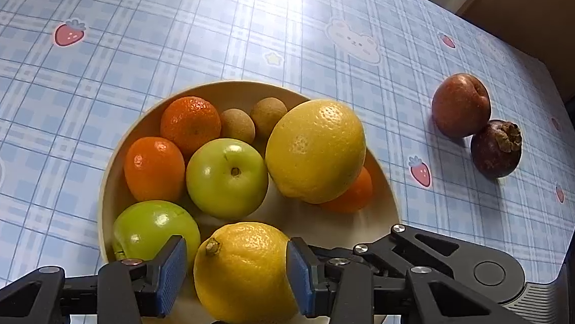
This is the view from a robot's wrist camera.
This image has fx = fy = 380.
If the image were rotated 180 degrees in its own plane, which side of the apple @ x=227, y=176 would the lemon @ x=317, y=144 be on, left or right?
left

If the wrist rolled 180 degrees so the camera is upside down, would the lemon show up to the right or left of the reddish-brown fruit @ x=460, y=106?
right

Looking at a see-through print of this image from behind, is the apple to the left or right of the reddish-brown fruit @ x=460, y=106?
right

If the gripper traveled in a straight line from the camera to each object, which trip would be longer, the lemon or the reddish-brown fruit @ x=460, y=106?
the reddish-brown fruit

